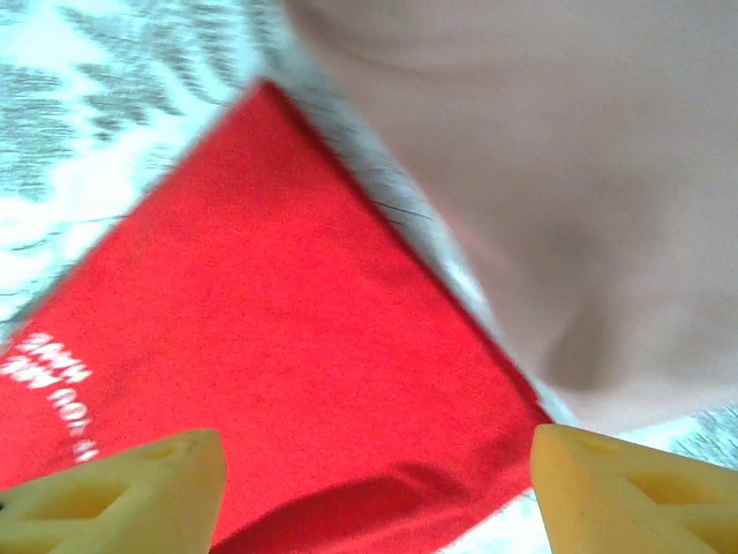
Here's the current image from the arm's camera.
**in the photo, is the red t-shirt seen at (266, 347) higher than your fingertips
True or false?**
True

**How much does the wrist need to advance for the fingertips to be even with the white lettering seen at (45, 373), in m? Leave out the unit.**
0.087

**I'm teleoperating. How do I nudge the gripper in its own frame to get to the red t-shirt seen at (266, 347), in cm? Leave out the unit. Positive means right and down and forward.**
(-4.2, 2.9, 8.1)

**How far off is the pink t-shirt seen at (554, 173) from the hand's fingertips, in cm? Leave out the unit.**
6.7

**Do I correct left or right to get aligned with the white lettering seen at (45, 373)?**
left

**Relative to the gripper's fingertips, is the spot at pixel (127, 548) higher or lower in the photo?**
Lower

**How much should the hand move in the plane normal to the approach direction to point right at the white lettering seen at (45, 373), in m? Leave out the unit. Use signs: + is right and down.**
(-0.141, 0.047)

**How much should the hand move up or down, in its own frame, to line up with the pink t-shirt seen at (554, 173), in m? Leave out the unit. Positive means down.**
-0.052

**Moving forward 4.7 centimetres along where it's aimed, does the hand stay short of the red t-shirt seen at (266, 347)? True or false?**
True

